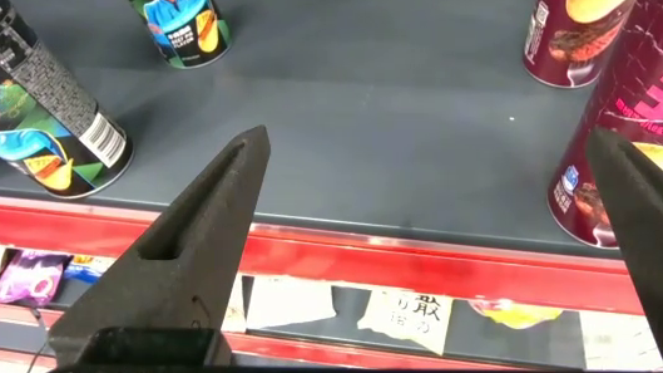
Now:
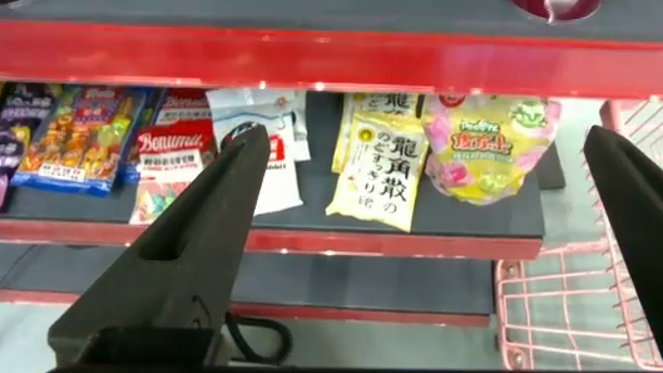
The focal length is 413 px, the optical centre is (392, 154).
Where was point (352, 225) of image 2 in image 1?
[383, 342]
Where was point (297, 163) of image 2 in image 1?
hidden
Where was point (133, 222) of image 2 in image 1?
hidden
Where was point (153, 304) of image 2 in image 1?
on the gripper
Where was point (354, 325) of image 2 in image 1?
out of view
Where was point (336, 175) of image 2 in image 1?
hidden
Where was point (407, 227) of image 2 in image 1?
[440, 348]
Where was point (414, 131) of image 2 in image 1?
hidden
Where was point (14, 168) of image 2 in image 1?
[69, 258]
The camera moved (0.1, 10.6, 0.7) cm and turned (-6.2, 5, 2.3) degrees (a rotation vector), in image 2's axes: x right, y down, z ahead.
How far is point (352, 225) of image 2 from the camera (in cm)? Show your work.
In image 1: (383, 342)
Lens distortion: small
Corrected for the turn = (383, 342) rotated by (6.2, -5, -2.3) degrees = (354, 292)
Shift in y = 292 − 225 = 67 px
Pixels from centre = 292 − 154 = 138 px
Depth = (focal length × move down − pixels from centre × move ahead) ÷ shift = (413 × 10.6 − 138 × 0.7) ÷ 67 = (4377.8 − 96.6) ÷ 67 = 4281.2 ÷ 67 = 63.9 cm
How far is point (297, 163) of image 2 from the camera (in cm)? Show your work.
In image 1: hidden, so can't triangulate
Estimated depth ≈ 68.4 cm
